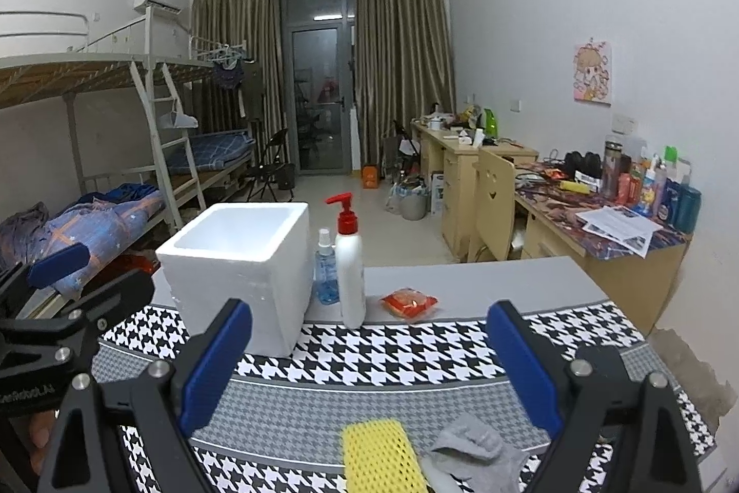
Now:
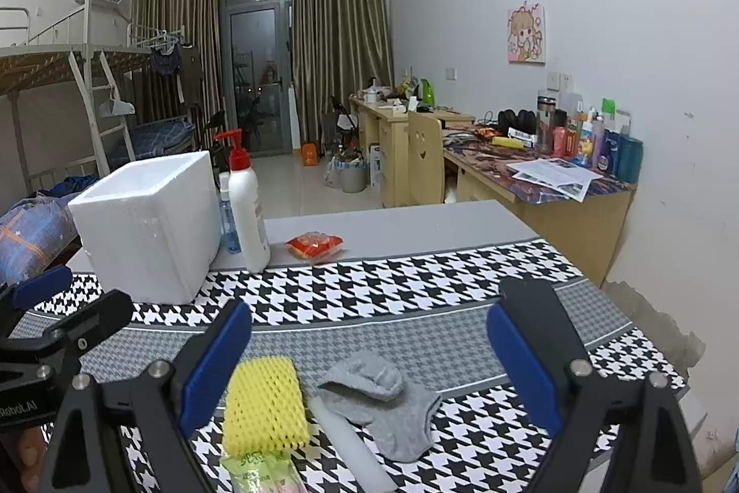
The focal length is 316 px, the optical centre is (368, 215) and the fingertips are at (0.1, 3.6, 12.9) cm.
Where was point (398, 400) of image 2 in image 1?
[495, 459]
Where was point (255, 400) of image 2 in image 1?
[376, 463]
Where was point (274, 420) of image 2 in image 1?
[398, 483]
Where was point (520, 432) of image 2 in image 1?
[584, 483]
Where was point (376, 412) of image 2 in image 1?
[475, 468]
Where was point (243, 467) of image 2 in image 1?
out of view
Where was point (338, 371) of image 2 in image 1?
[449, 436]
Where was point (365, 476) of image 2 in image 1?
out of view
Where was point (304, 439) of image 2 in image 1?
out of view
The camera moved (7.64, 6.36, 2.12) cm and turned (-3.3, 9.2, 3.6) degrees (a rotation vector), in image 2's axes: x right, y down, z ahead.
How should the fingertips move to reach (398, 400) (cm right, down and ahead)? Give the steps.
Same point in image 1: (495, 459)
Lens distortion: too large to triangulate
Depth ~ 24.3 cm
Right of the camera ~ 2.7 cm
Down from the camera ~ 16.3 cm
From the fingertips = (right, down, depth) - fingertips = (2.7, 16.3, 24.3) - (0.1, 3.6, 12.9) = (2.6, 12.7, 11.4) cm
Is that point where the fingertips would close? no
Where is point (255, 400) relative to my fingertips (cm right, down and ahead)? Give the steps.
Same point in image 1: (376, 463)
Lens distortion: too large to triangulate
Depth ~ 21.3 cm
Right of the camera ~ -9.2 cm
Down from the camera ~ 15.1 cm
From the fingertips = (right, down, depth) - fingertips = (-9.2, 15.1, 21.3) - (0.1, 3.6, 12.9) = (-9.3, 11.5, 8.4) cm
Is that point where the fingertips would close? no
